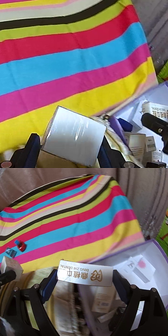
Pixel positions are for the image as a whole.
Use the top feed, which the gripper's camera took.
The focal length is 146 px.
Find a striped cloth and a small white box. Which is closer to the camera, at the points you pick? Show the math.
Striped cloth: pixel (22, 41), depth ≈ 29.0 cm
Small white box: pixel (73, 135), depth ≈ 9.7 cm
Depths: 9.7 < 29.0
Answer: small white box
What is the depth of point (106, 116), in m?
0.253
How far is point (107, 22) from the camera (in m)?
0.373
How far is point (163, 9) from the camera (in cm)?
68.4
